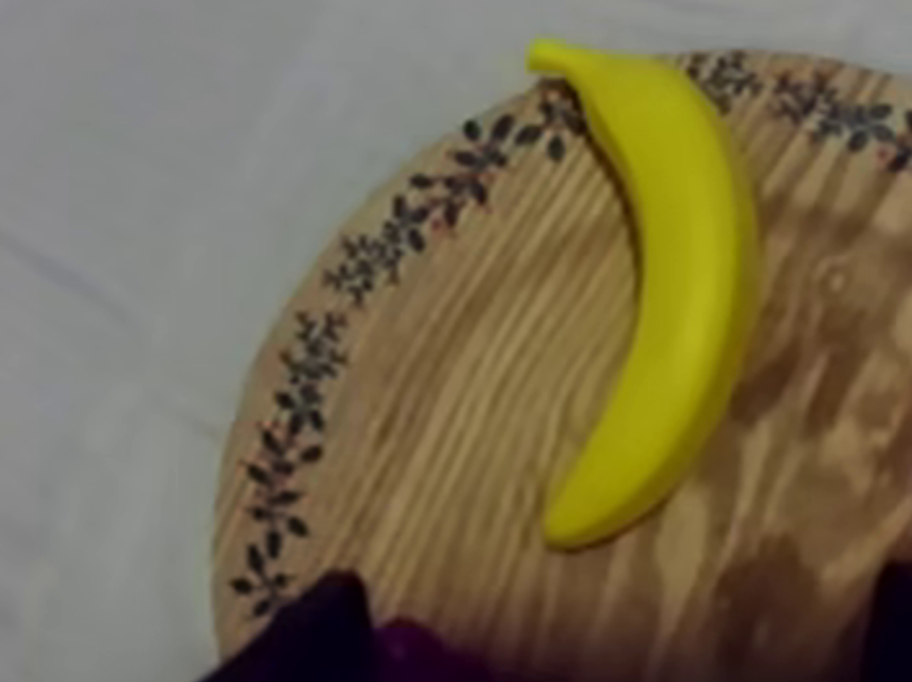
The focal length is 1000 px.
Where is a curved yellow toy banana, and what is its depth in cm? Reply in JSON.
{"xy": [657, 127], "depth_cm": 28.7}
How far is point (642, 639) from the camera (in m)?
0.30
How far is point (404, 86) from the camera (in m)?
0.35
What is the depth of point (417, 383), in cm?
31.9
